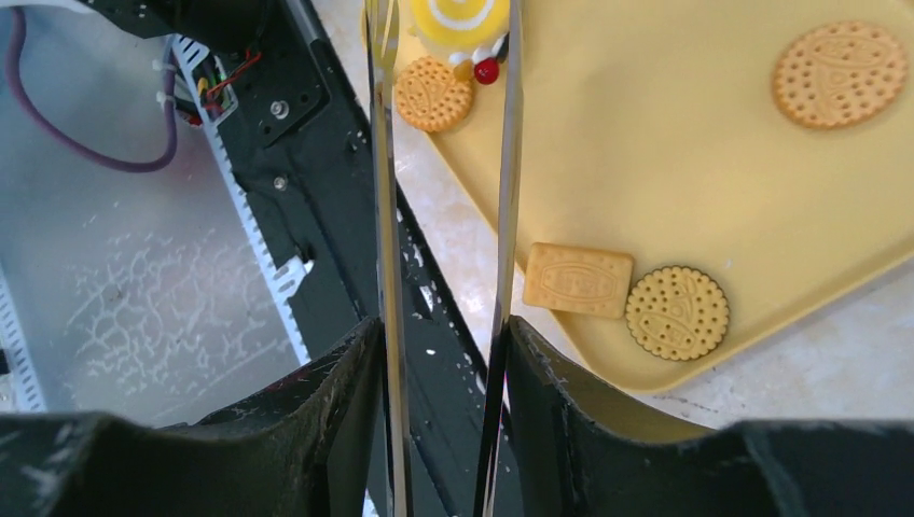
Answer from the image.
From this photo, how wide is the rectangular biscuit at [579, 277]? About 35 millimeters across.
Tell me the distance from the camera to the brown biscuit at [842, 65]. Its depth is about 209 millimeters.
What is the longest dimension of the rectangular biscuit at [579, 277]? It measures roughly 55 millimeters.
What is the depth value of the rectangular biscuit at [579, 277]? Looks like 253 millimeters.
